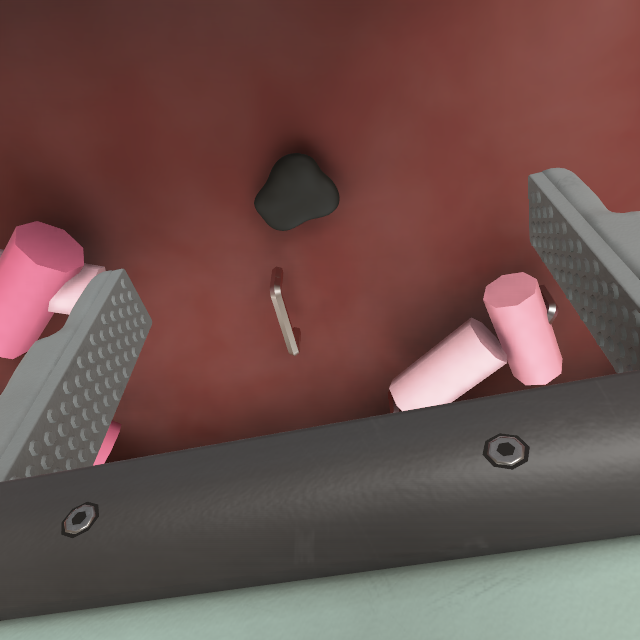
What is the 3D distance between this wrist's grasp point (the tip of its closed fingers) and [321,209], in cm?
4.2

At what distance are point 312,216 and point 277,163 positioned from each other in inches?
0.85

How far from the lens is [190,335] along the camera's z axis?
0.775 ft

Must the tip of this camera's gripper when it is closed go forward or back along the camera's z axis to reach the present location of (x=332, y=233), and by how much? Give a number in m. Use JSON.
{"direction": "forward", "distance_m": 0.055}

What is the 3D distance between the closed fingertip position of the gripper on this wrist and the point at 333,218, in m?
0.06

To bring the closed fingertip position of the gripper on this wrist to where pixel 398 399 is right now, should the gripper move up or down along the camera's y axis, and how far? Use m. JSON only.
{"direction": "down", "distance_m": 0.050}

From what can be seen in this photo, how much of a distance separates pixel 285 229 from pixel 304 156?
0.03 metres

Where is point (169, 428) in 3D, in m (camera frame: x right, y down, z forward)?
(-0.075, 0.054, 0.271)

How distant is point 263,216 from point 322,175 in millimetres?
27

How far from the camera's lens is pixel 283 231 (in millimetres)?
206

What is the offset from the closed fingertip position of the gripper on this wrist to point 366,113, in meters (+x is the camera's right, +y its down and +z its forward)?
(0.014, -0.050, 0.029)

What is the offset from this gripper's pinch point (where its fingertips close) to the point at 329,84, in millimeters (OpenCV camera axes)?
(2, -57, 23)

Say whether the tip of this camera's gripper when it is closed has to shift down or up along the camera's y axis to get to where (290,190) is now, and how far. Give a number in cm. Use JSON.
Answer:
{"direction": "up", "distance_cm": 2.6}

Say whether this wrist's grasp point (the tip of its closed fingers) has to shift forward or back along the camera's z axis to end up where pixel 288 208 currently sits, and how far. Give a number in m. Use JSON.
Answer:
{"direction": "forward", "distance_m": 0.040}

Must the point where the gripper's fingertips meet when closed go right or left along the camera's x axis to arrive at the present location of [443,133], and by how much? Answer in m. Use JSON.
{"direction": "right", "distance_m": 0.041}

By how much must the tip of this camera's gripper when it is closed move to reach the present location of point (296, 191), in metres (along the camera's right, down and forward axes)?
(-0.009, -0.026, 0.035)

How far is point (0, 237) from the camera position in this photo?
0.682ft

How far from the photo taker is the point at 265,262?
0.21 metres

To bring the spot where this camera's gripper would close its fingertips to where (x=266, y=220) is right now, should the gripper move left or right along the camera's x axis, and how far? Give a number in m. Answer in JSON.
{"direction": "left", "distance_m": 0.020}

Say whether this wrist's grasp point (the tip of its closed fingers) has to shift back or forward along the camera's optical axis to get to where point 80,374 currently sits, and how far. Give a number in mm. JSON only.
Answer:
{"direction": "back", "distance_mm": 28}
